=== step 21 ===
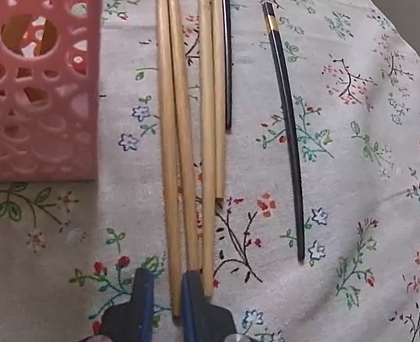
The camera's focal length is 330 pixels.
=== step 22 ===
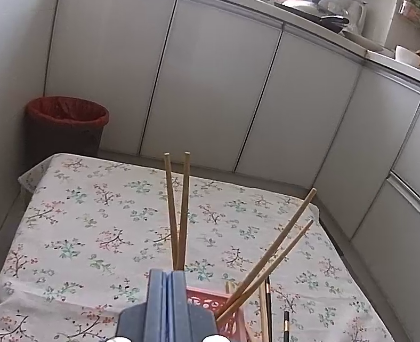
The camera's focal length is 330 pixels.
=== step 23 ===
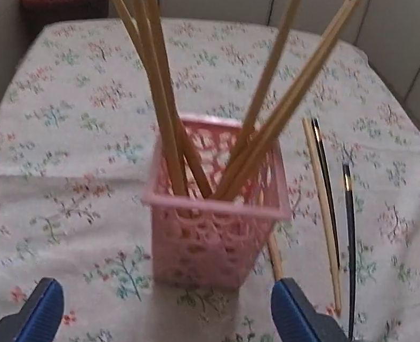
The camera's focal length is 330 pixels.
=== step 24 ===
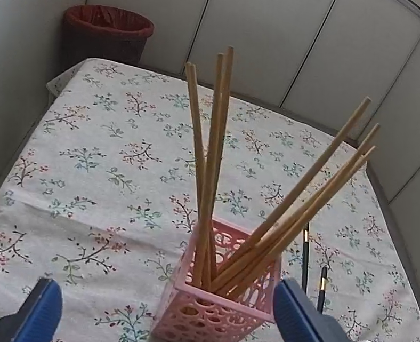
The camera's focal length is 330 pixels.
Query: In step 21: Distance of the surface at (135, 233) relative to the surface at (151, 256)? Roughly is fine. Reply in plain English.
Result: The surface at (151, 256) and the surface at (135, 233) are 0.01 m apart.
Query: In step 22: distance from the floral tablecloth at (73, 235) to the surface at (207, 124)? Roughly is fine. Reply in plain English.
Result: The estimated distance from the surface at (207, 124) to the floral tablecloth at (73, 235) is 0.87 m.
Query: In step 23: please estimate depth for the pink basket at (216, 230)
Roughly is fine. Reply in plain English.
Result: Measured from the camera, the pink basket at (216, 230) is 0.18 m away.
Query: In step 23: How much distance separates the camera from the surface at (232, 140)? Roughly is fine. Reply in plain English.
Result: Looking through the camera, the surface at (232, 140) is about 0.22 m away.
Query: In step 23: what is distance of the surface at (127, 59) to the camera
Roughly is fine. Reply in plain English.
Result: The surface at (127, 59) has a depth from the camera of 0.43 m.
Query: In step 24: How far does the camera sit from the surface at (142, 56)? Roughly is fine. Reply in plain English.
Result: Seen from the camera, the surface at (142, 56) lies at a depth of 1.11 m.
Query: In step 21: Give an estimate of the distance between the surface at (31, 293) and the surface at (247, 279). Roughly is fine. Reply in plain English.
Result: A string stretched from the surface at (31, 293) to the surface at (247, 279) would measure 0.09 m.
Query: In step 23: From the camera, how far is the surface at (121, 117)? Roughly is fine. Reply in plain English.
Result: The camera sees the surface at (121, 117) at a depth of 0.35 m.
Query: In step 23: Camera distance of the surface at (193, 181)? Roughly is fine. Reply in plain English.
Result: The surface at (193, 181) sits 0.23 m from the camera.
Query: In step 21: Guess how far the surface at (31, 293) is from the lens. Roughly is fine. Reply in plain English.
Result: From where the picture was taken, the surface at (31, 293) is about 0.10 m away.
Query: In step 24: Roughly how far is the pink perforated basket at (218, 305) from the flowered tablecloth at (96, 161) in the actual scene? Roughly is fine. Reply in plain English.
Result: Measured in 3D, the distance from the pink perforated basket at (218, 305) to the flowered tablecloth at (96, 161) is 0.25 m.
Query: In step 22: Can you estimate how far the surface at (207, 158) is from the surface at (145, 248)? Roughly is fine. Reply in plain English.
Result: As the crow flies, the surface at (145, 248) to the surface at (207, 158) is 0.86 m.
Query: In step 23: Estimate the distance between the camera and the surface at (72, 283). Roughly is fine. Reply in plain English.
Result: The surface at (72, 283) appears at a camera distance of 0.22 m.
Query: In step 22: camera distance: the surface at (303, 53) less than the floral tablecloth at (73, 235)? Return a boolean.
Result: False
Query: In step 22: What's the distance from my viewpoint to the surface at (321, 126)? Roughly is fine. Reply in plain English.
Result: From the lens, the surface at (321, 126) is about 1.35 m away.
